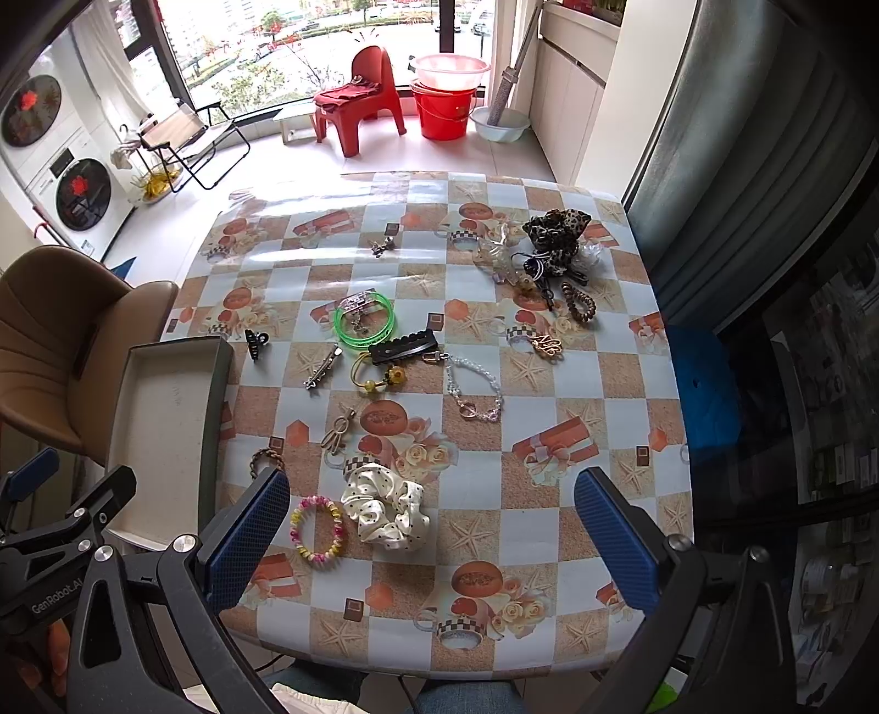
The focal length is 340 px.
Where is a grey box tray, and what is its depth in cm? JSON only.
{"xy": [169, 405], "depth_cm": 37.6}
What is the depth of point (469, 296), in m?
0.434
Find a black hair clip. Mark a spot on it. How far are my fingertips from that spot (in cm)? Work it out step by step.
Where the fingertips would meet: at (433, 468), depth: about 12.9 cm
Black hair clip: at (416, 343), depth: about 40.3 cm
Forward = object depth - fingertip depth = 40.3 - 12.9 = 27.4 cm
Right of the fingertips: about -1.8 cm
Down from the fingertips: about -7.4 cm
Straight-line distance = sqrt(forward^2 + right^2 + down^2) = sqrt(27.4^2 + (-1.8)^2 + (-7.4)^2) = 28.4 cm
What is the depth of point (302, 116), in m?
1.434
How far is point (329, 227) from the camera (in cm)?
48.6
